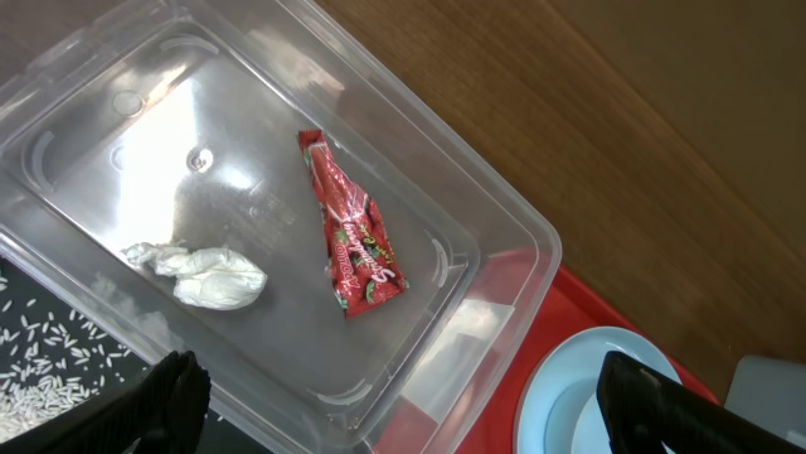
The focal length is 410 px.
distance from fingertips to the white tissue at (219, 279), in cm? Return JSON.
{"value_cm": 18.7}
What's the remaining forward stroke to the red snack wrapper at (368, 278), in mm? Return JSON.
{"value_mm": 179}
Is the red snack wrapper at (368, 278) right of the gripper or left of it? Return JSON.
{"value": "left"}
